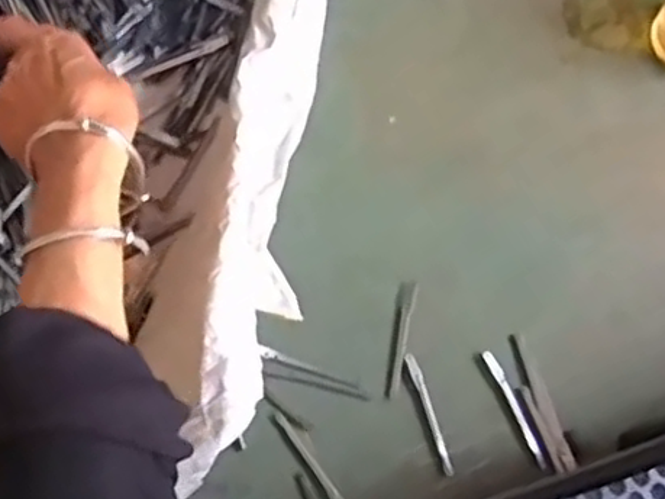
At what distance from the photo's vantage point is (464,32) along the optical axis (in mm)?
566

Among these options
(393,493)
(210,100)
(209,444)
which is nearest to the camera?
(209,444)

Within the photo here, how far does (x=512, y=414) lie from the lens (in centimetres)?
48.7

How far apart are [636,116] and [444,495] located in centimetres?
25.6

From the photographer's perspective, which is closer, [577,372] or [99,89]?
[99,89]

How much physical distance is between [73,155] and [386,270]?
0.642 feet

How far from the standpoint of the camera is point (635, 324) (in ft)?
1.640

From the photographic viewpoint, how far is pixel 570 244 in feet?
1.692

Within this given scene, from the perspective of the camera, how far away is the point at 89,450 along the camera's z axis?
28.6 centimetres

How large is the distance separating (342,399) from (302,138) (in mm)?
159

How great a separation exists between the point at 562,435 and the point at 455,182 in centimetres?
15.6

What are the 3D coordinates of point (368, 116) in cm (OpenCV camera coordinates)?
(2.2, -8.2, 54.3)

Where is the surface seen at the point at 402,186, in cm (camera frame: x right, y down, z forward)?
(4.1, -3.8, 52.8)

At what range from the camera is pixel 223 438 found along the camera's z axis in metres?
0.428

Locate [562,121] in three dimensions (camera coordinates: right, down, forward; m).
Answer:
(0.139, -0.078, 0.544)

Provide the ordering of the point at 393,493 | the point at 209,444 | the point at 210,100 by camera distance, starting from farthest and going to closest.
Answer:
1. the point at 210,100
2. the point at 393,493
3. the point at 209,444

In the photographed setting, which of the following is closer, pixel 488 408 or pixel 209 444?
pixel 209 444

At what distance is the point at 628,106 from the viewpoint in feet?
1.807

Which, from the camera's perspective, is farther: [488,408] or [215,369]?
[488,408]

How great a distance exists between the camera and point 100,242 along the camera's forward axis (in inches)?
14.34

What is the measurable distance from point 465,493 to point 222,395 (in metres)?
0.145

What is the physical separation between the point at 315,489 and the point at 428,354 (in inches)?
3.84

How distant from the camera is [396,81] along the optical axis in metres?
0.553
